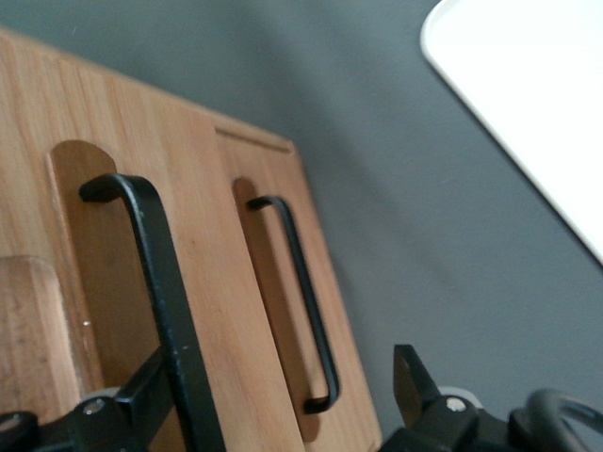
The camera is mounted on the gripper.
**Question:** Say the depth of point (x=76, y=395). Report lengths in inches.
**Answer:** approx. 5.3 in

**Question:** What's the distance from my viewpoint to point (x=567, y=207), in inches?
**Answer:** approx. 11.8 in

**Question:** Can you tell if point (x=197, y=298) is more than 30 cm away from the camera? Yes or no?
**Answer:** no

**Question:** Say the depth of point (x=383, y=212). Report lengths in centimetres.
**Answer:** approx. 37.2 cm

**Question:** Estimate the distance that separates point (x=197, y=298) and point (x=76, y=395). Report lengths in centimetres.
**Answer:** approx. 7.6 cm

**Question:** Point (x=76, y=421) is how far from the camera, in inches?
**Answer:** approx. 3.7 in

